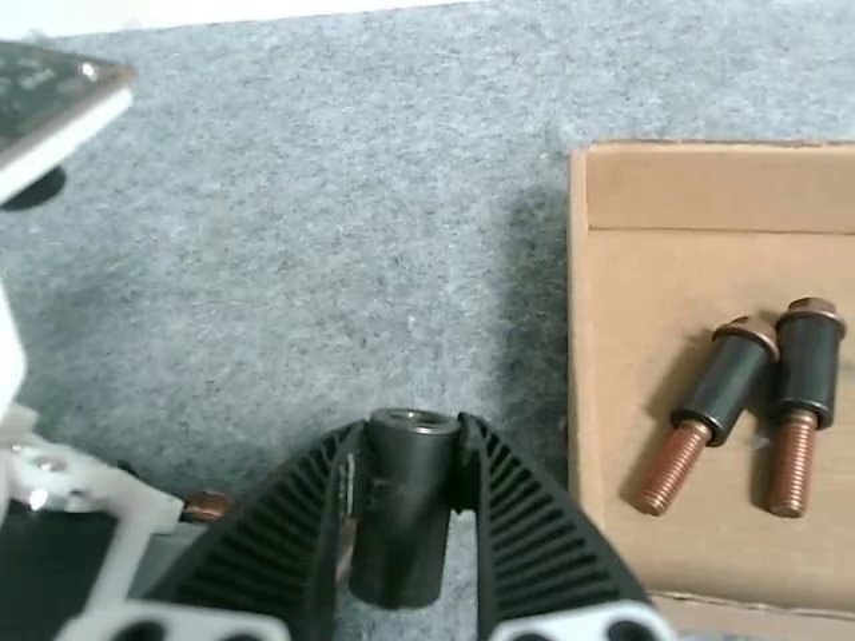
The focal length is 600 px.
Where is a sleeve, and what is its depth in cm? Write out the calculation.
Location: (398, 522)
Edges: (392, 609), (416, 409)
Span in the image = √((416 − 392)² + (609 − 409)²) = 201 px
True span ≈ 3.9 cm
Depth = focal length × true span / span in the image = 600 × 3.9 / 201 = 11.6 cm
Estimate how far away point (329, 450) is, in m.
0.115
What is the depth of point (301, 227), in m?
0.261
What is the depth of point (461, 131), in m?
0.294
